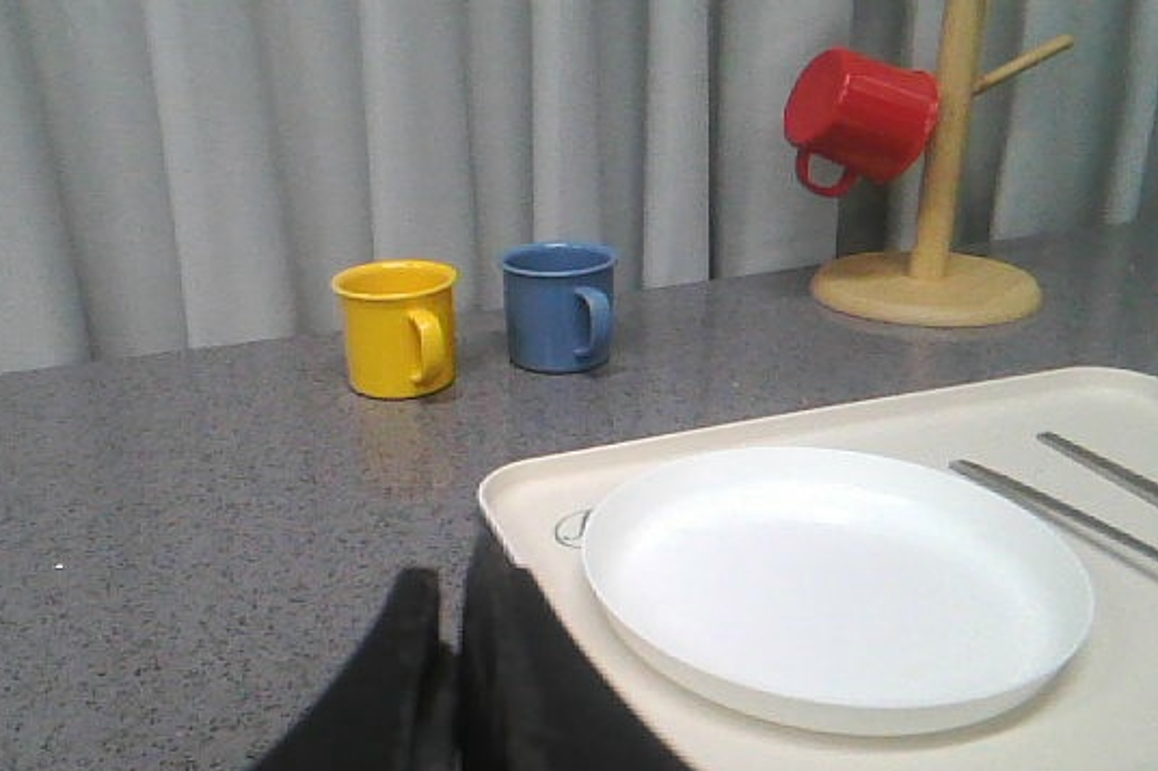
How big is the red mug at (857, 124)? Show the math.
Actual size ~ 8.8 cm
Edge pixels: (836, 195), (877, 60)
Apparent size = sqrt((877 - 836)**2 + (195 - 60)**2) = 141 px
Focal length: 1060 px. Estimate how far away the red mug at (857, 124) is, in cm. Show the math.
Distance = focal length * actual size / apparent size = 1060 * 8.8 / 141 = 66.2 cm
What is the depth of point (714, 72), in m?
0.80
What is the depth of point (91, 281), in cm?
73.3
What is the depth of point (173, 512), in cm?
51.9
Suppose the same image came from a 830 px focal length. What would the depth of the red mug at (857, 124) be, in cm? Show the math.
Distance = focal length * actual size / apparent size = 830 * 8.8 / 141 = 51.8 cm
